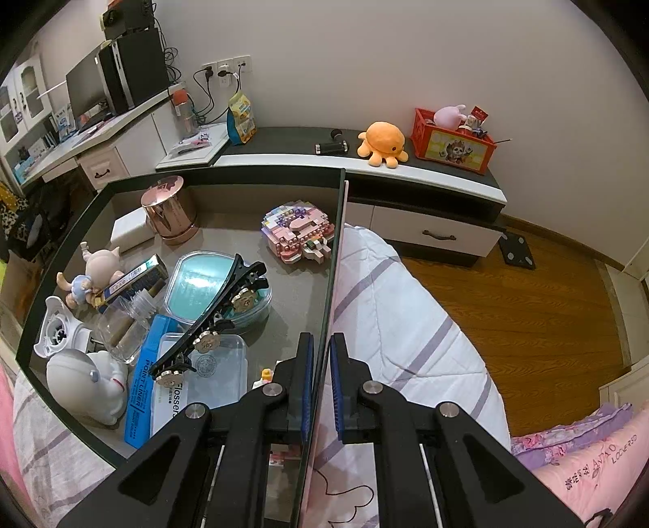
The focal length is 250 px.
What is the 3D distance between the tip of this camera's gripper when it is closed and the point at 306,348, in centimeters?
2.9

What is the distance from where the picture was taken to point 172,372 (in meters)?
0.105

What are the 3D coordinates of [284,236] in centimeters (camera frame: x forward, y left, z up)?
(18.1, 2.6, 3.0)

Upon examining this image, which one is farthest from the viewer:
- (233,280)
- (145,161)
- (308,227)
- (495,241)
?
(495,241)

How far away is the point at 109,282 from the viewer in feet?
0.539

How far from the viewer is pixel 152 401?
0.106m

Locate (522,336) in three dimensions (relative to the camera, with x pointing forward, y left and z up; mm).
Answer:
(836, -924, -262)

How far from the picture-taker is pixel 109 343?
0.133 meters

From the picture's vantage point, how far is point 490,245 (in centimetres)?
91.6

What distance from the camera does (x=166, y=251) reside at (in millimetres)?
206

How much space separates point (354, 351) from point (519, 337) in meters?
1.129

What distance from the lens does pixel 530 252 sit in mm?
1085

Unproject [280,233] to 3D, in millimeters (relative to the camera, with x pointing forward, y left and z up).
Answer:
(183, 29, 33)

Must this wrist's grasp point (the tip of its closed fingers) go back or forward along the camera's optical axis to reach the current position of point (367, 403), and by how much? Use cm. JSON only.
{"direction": "back", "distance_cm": 5.7}

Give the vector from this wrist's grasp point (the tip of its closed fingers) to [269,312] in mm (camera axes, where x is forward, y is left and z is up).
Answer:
(43, 36, 13)

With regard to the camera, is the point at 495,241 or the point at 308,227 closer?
the point at 308,227

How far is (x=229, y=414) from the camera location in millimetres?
69

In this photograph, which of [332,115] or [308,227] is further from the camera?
[332,115]

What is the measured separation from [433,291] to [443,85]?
905mm

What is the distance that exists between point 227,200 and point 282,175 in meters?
0.058

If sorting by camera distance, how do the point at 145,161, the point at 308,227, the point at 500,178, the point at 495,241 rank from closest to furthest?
the point at 308,227 → the point at 145,161 → the point at 495,241 → the point at 500,178

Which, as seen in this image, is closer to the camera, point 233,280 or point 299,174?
point 233,280

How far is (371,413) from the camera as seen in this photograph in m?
0.070

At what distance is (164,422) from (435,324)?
0.604ft

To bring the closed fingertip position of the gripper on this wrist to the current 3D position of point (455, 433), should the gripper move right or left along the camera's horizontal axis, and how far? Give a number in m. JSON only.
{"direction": "right", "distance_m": 0.037}

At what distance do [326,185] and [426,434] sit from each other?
18.1cm

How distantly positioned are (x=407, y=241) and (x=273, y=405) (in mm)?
1039
